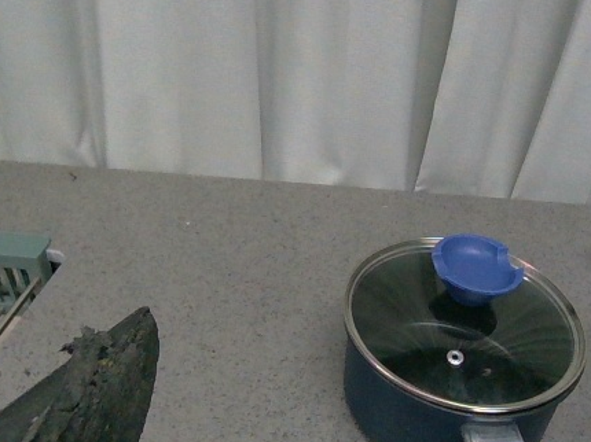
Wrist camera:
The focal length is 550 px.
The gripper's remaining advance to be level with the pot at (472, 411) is 14.4 centimeters.
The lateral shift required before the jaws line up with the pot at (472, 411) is 7.1 centimeters to the right.
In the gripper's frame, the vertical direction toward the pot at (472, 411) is down.
